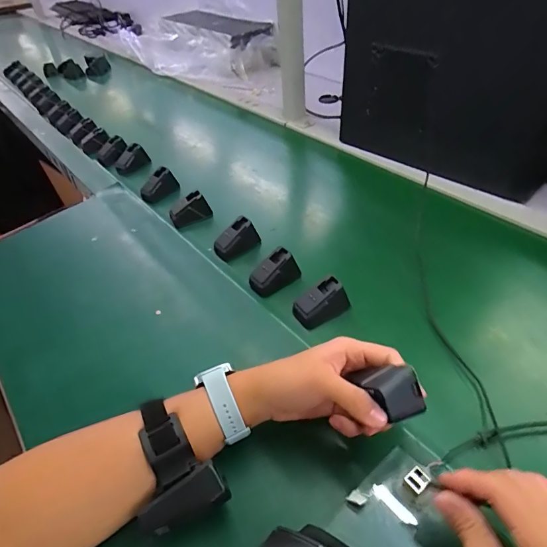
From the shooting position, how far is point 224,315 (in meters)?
0.542

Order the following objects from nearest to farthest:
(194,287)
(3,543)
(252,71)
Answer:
(3,543), (194,287), (252,71)

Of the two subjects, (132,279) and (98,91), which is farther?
(98,91)

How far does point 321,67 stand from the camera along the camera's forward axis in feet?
3.224

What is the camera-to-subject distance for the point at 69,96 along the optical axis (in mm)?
1387

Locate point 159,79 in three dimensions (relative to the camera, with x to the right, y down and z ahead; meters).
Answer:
(-0.366, -0.622, 1.293)

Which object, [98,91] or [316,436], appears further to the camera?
[98,91]

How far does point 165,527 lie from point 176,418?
0.081 meters

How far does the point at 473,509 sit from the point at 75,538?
30.4 cm

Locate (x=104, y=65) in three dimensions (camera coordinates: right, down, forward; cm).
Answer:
(-54.9, -67.6, 131.2)

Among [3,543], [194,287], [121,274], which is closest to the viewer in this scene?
[3,543]

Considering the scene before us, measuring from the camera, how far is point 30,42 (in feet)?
6.450

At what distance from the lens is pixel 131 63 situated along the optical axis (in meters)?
1.366

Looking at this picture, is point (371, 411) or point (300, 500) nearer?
point (371, 411)

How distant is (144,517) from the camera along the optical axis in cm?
32.0

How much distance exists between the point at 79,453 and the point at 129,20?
2055 mm

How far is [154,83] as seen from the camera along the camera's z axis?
1312 millimetres

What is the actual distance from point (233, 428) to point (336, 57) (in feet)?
2.993

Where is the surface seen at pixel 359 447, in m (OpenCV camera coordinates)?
(0.081, 0.165, 0.384)

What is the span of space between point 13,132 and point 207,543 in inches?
57.65

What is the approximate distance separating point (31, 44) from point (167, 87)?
1.177 meters

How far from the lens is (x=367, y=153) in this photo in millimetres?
766

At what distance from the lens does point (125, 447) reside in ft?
1.106
